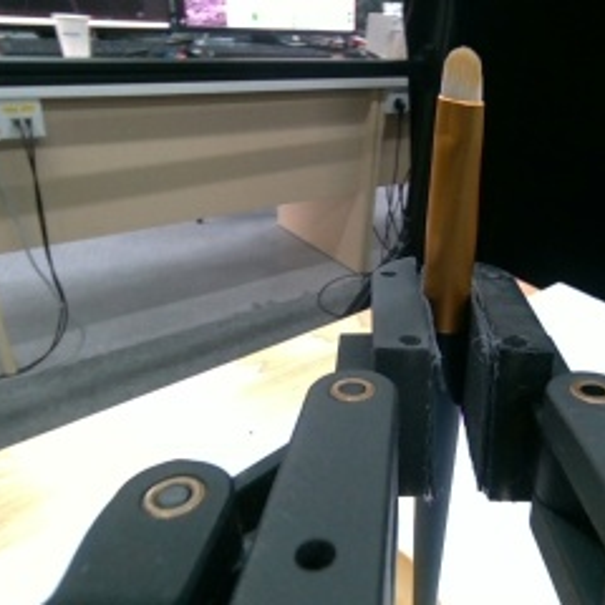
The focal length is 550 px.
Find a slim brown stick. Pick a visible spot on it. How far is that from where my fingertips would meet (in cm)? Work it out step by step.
Where the fingertips would meet: at (432, 333), depth ~ 11.2 cm
Slim brown stick: at (452, 190), depth ~ 9.1 cm
Forward = object depth - fingertip depth = 9.1 - 11.2 = -2.1 cm
Right of the fingertips ~ 0.1 cm
Down from the fingertips ~ -2.5 cm
Straight-line distance = sqrt(forward**2 + right**2 + down**2) = sqrt((-2.1)**2 + 0.1**2 + (-2.5)**2) = 3.3 cm
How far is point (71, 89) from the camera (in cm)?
119.6
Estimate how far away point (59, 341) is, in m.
1.55
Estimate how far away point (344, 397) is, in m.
0.07
